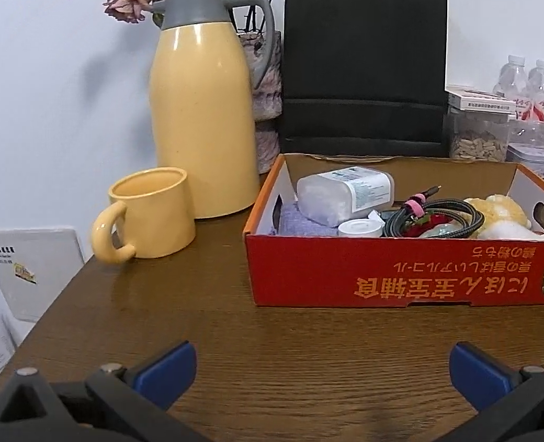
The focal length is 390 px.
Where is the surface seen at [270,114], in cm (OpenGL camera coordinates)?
(-0.6, 17.1, -60.8)

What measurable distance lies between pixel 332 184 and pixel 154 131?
0.823 ft

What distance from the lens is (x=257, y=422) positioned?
225 mm

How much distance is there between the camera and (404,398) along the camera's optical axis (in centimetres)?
22.8

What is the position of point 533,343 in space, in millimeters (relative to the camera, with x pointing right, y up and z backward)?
(210, -97, -251)

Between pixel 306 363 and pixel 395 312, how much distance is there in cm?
9.3

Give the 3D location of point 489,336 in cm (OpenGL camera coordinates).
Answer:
(17.4, -9.2, -26.8)

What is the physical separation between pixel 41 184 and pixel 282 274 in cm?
82.6

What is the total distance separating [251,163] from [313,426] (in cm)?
37.4

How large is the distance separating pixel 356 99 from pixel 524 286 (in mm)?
398

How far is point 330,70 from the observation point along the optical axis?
1.874 ft

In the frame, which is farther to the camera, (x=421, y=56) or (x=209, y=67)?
(x=421, y=56)

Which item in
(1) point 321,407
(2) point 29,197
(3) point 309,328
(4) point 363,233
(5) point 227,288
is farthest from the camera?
(2) point 29,197

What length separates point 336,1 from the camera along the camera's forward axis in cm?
52.7

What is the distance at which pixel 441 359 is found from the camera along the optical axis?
10.01 inches

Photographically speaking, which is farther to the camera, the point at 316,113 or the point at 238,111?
the point at 316,113

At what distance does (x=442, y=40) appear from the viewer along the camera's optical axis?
1.660 ft

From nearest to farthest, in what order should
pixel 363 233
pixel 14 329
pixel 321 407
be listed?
1. pixel 321 407
2. pixel 363 233
3. pixel 14 329

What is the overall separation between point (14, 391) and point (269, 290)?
0.257 m

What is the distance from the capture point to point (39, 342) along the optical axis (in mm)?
305

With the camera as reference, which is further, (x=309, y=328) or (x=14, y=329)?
(x=14, y=329)

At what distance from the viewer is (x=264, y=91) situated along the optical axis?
0.594 meters

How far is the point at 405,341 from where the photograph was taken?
0.908 ft
